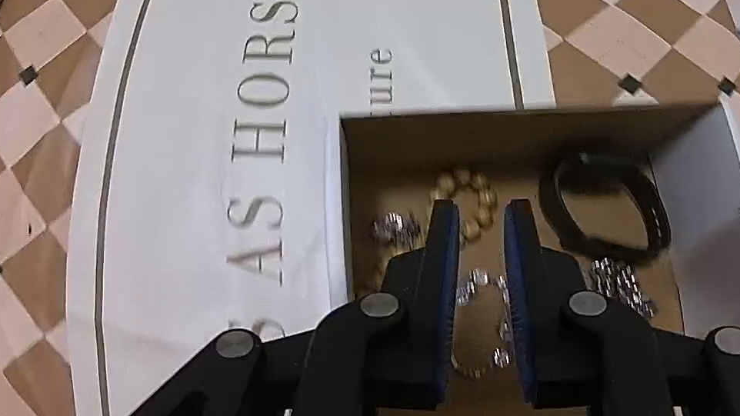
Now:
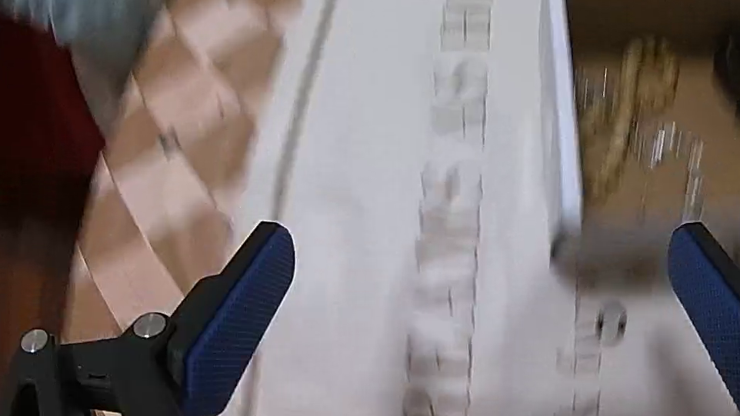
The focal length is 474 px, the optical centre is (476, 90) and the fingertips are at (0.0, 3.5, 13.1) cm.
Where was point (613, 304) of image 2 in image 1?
out of view
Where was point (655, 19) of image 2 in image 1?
[467, 151]
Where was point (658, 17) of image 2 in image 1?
[471, 149]
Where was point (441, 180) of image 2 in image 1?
[242, 319]
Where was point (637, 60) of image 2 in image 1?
[448, 196]
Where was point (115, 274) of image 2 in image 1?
out of view
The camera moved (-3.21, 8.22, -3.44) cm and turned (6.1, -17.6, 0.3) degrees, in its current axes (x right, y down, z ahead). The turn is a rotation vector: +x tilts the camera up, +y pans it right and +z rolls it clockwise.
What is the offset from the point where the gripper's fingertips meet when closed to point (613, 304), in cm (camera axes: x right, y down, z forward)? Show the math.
Match in image 1: out of view, so can't triangulate
Estimated depth ≈ 18.6 cm
Right of the camera ≈ 6.0 cm
Down from the camera ≈ 9.4 cm
From the fingertips = (right, down, depth) - fingertips = (6.0, 9.4, 18.6) - (0.0, 3.5, 13.1) = (6.0, 5.9, 5.5) cm
Would the fingertips close on that exact spot? no
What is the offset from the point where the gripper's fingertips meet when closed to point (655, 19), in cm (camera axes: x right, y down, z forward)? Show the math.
Match in image 1: (467, 151)
Lens distortion: small
Without the rotation = (467, 151) rotated by (-6.1, 17.6, -0.3) degrees = (619, 207)
Shift in y = 207 - 19 = 188 px
Pixels from centre = 207 - 90 = 117 px
Depth = (focal length · move down - pixels from centre · move ahead) / shift = (474 · 8.22 - 117 · (-3.44)) / 188 = (3896.28 - (-402.48)) / 188 = 4298.76 / 188 = 22.9 cm
Right of the camera ≈ 9.1 cm
Down from the camera ≈ -3.6 cm
From the fingertips = (right, down, depth) - fingertips = (9.1, -3.6, 22.9) - (0.0, 3.5, 13.1) = (9.1, -7.1, 9.8) cm
Would the fingertips close on that exact spot? no
